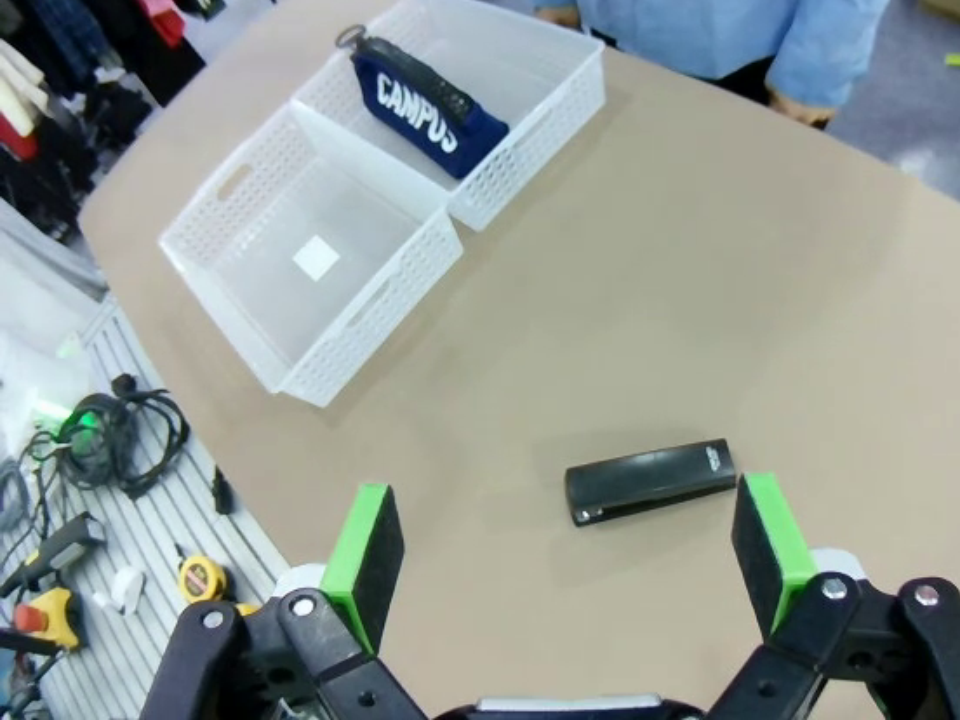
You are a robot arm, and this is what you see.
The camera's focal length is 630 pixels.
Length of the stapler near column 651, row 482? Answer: roughly 11.5 cm
